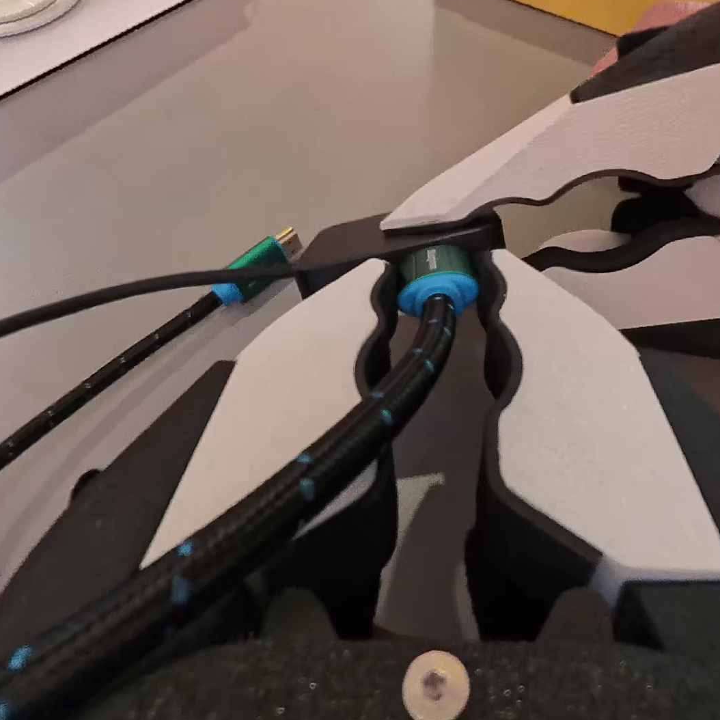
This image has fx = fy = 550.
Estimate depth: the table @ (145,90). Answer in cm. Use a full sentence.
Seen from the camera, the table @ (145,90) lies at a depth of 33.1 centimetres.
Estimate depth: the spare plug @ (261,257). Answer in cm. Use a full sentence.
Seen from the camera, the spare plug @ (261,257) lies at a depth of 24.2 centimetres.
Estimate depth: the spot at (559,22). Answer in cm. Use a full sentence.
Seen from the camera, the spot at (559,22) lies at a depth of 30.5 centimetres.
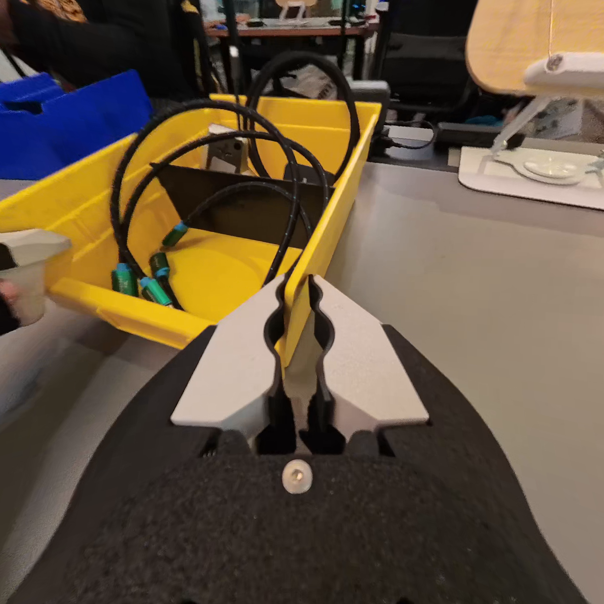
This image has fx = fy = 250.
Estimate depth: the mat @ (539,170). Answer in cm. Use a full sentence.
Seen from the camera, the mat @ (539,170) lies at a depth of 35.8 centimetres.
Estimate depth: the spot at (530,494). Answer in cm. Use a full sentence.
Seen from the camera, the spot at (530,494) lies at a depth of 14.5 centimetres.
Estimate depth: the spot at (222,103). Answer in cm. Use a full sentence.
Seen from the camera, the spot at (222,103) lies at a depth of 21.4 centimetres.
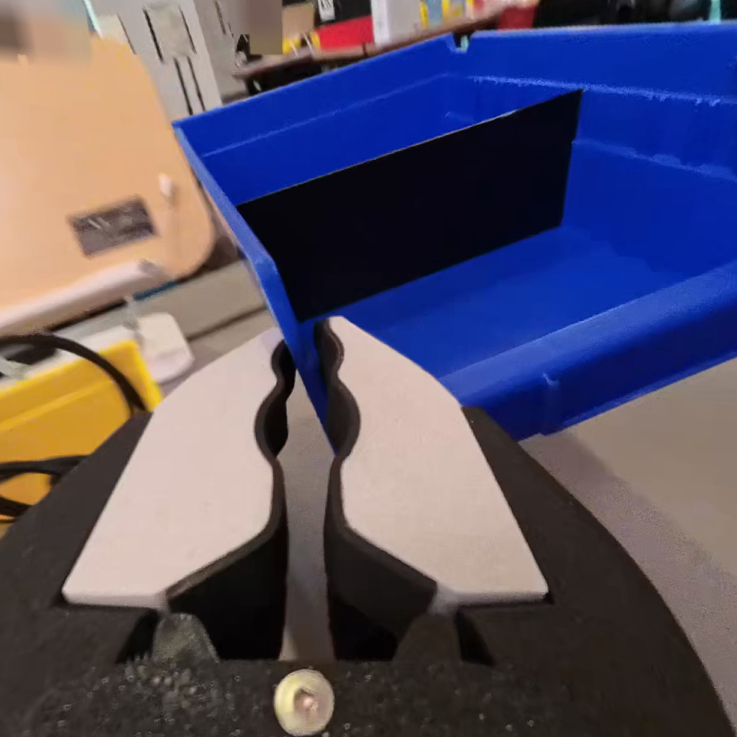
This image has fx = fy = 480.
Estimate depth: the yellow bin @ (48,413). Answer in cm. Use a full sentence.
Seen from the camera, the yellow bin @ (48,413) lies at a depth of 34.9 centimetres.
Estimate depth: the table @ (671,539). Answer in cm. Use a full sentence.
Seen from the camera, the table @ (671,539) lies at a depth of 30.1 centimetres.
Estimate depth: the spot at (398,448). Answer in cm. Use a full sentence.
Seen from the camera, the spot at (398,448) lies at a depth of 8.7 centimetres.
